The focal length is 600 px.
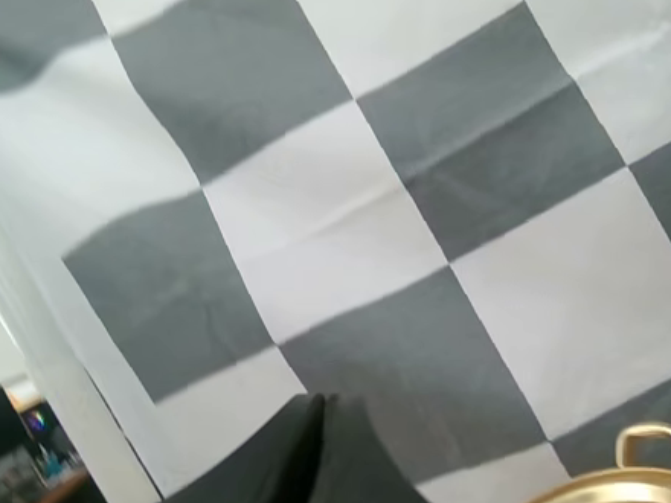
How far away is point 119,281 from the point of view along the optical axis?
1.807 feet

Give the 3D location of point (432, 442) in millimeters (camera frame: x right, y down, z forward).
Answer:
(79, 156, 473)

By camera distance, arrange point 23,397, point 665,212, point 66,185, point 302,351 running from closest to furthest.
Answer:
point 665,212 → point 302,351 → point 66,185 → point 23,397

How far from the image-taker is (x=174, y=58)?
1.755ft

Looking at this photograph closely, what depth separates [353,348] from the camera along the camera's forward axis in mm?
496

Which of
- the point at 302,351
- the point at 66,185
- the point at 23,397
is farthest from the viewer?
the point at 23,397

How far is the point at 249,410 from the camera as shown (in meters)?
0.525

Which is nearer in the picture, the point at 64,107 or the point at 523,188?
the point at 523,188

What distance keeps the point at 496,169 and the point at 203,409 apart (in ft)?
1.081

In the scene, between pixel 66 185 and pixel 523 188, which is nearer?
pixel 523 188

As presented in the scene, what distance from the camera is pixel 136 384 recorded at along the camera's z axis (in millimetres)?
556

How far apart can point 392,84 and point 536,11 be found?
128 mm

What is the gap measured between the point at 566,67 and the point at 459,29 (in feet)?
0.302

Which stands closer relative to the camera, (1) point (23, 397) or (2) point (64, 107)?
(2) point (64, 107)

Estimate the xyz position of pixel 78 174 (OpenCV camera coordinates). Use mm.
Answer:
(-228, -69, 554)

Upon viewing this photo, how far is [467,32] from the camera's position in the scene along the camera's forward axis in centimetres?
48.2

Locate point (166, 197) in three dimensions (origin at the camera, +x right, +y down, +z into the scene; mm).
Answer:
(-146, -47, 538)

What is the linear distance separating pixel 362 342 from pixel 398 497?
0.423m

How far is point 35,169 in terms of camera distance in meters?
0.562

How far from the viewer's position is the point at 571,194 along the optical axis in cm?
45.7

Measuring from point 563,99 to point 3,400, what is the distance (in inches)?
162.28

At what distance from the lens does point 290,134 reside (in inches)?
20.25

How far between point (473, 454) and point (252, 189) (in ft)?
0.943
